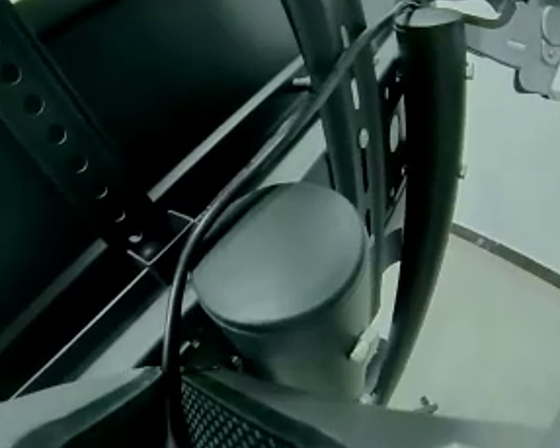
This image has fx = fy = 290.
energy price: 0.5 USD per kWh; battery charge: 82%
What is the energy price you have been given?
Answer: 0.5 USD per kWh
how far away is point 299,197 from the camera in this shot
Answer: 8.9 cm
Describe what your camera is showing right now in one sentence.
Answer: A dark, rounded cylinder stands among black metal parts with holes in them, with a thin cable curving past it and a pale floor and wall to the right.
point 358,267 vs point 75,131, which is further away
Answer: point 75,131
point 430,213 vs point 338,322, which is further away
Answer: point 430,213
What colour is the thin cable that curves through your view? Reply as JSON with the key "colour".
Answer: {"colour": "black"}
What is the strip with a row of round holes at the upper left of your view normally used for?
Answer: Bolting or mounting things
